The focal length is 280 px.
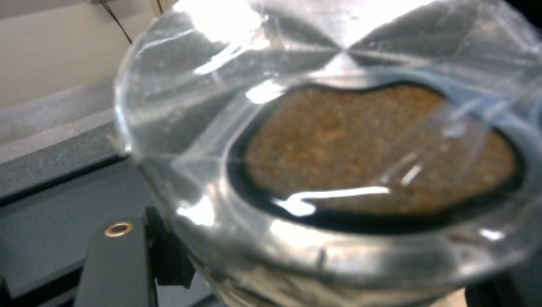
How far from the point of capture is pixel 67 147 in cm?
139.3

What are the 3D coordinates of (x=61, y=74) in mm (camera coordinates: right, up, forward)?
(-1012, 382, 1330)

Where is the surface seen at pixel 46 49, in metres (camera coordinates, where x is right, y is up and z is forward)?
(-1.004, 0.468, 1.231)

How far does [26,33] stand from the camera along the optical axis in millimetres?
1156

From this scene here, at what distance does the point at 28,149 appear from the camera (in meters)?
1.367

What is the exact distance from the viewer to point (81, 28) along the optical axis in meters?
1.254

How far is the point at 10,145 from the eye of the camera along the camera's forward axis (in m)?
1.374

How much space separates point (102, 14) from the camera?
126.8 centimetres

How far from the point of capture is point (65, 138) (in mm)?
1430

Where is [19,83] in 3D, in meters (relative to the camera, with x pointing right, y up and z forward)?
(-1.148, 0.320, 1.258)

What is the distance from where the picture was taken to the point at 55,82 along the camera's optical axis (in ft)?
4.388

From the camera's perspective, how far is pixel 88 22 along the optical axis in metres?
1.255
